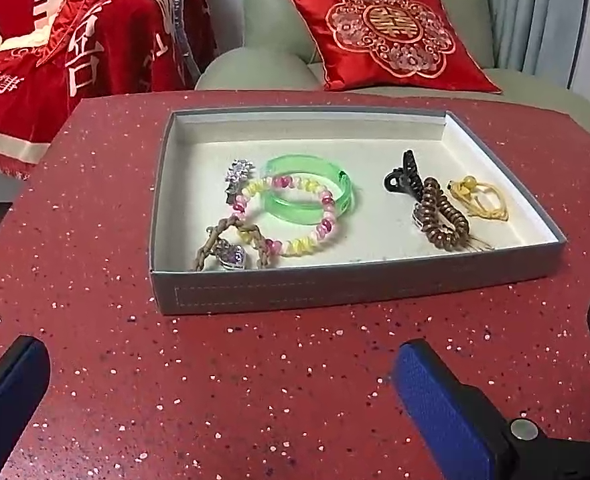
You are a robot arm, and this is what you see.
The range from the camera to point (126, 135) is 0.396 metres.
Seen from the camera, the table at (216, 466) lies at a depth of 0.170 metres.
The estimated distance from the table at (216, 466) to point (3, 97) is 0.929 metres.
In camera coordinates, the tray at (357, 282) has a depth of 0.236 metres.
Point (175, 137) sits 0.362 metres from the camera.
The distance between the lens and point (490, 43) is 1.104 metres.
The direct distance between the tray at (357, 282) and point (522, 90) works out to 0.900 metres.
